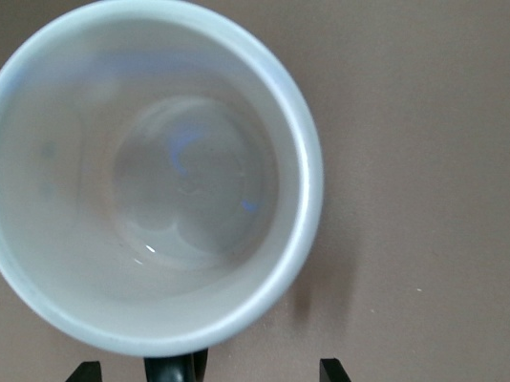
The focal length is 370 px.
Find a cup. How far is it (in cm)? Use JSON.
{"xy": [148, 169], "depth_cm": 17.9}
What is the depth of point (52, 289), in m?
0.104
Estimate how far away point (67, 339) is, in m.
0.190
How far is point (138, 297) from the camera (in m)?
0.125
